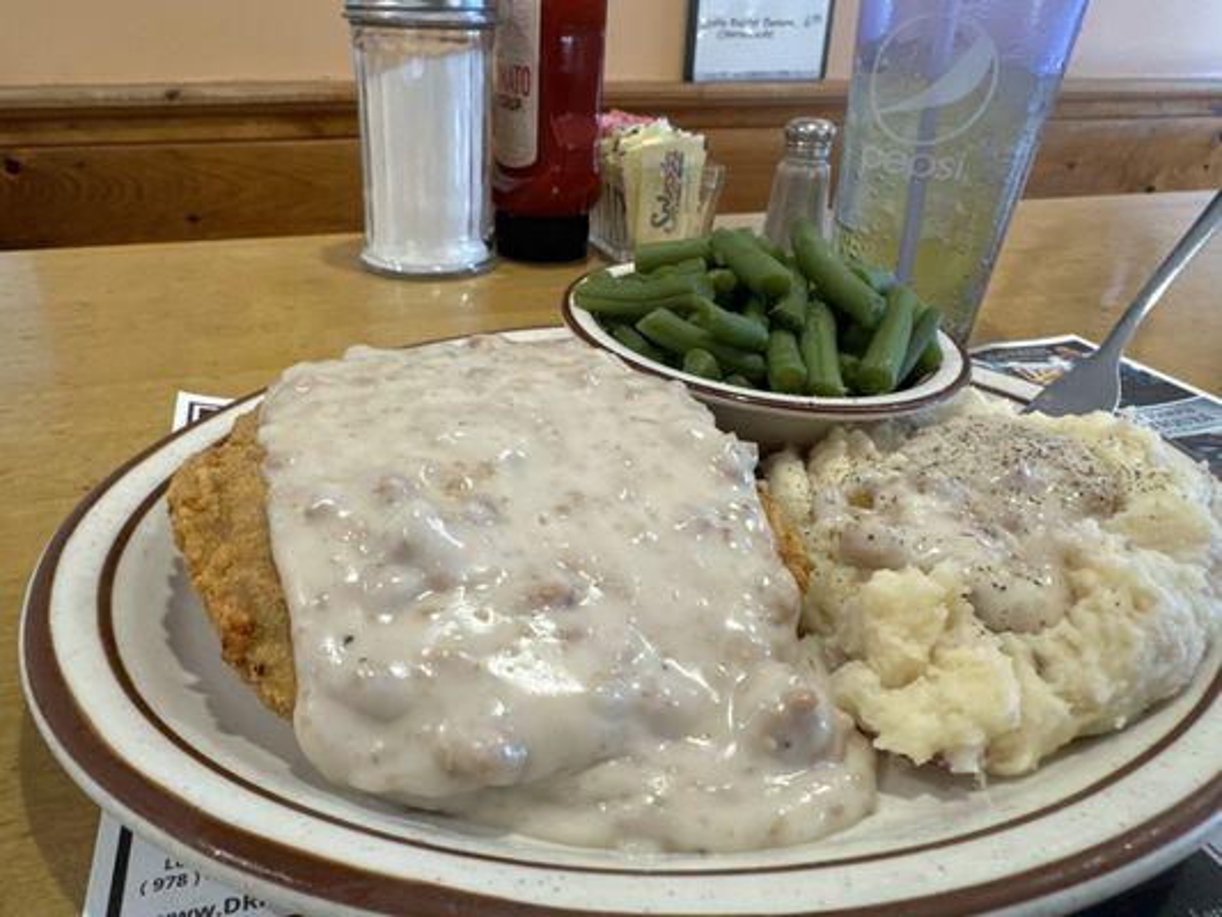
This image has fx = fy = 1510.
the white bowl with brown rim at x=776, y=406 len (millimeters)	111
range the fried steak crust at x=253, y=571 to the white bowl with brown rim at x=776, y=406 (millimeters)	153
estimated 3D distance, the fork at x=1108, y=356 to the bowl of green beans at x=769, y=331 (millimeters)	130
